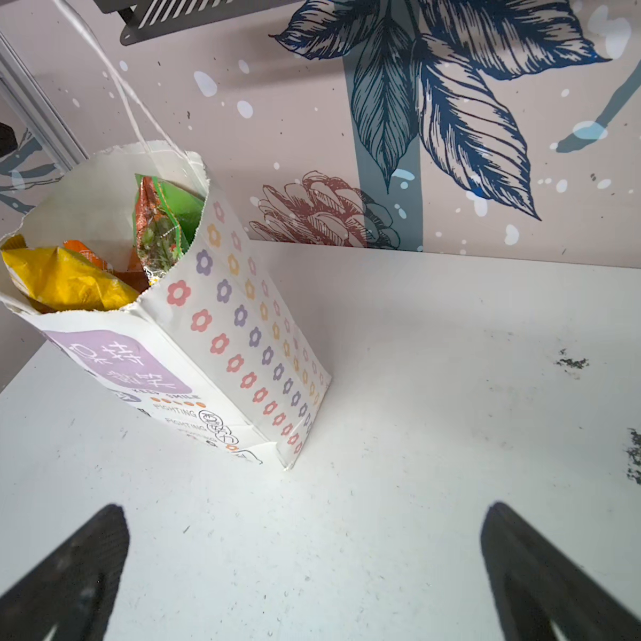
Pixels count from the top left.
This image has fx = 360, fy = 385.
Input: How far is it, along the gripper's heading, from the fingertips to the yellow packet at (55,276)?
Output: Approximately 18.0 centimeters.
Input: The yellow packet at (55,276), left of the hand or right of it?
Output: Left!
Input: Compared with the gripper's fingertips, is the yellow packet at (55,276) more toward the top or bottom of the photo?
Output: Top.
